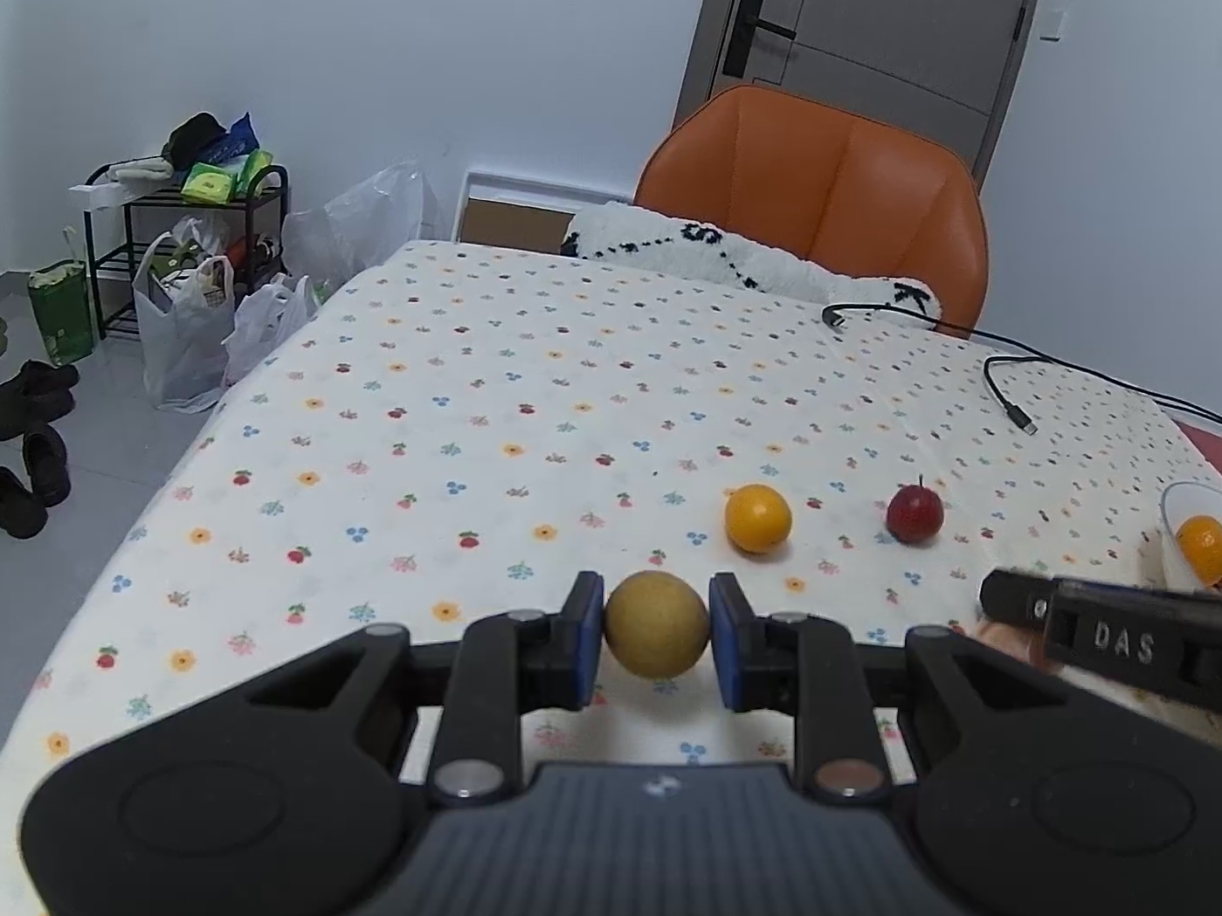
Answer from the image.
is the small orange fruit @ (756, 514) too wide for a gripper opening of 0.01 m? Return a boolean. Answer: true
Can you tell whether the brownish-green round fruit @ (655, 613) is farther from the camera or closer to it than the small orange fruit @ (756, 514)? Answer: closer
To get the red fruit @ (917, 511) over to the brownish-green round fruit @ (655, 613), would it have to move closer to the camera or farther from the camera? Answer: closer
The brownish-green round fruit @ (655, 613) doesn't move. Which way, right or left, does the red fruit @ (917, 511) need to travel in the image to reach it? Answer: left
